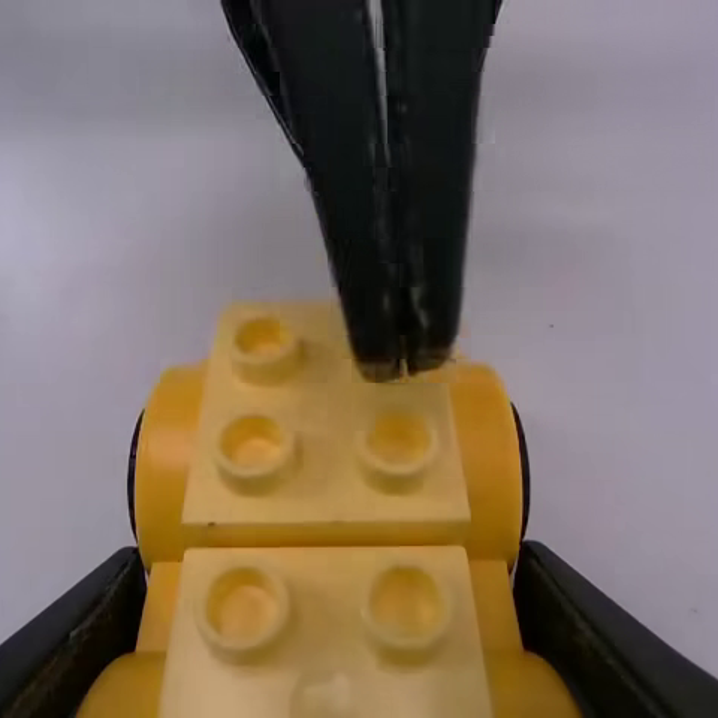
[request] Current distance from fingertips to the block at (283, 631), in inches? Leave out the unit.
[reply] 1.5
